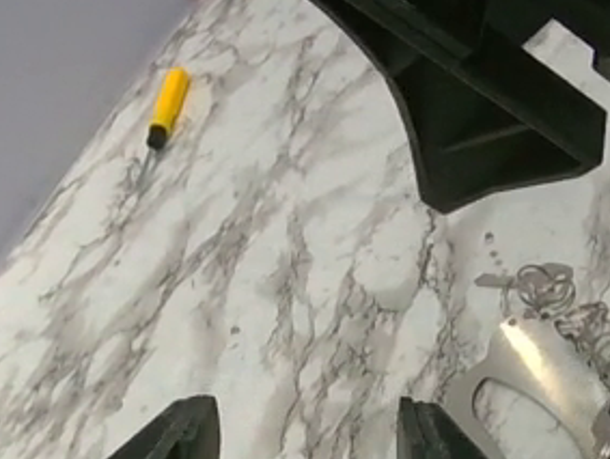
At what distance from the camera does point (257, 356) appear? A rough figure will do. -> I'd say 51cm.
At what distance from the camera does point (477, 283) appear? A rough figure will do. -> I'd say 46cm.
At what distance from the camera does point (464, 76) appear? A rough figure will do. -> I'd say 23cm.
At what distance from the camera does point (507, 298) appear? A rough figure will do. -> I'd say 45cm.
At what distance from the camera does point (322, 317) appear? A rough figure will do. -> I'd say 50cm.
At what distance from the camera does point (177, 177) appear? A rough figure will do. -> I'd say 68cm.
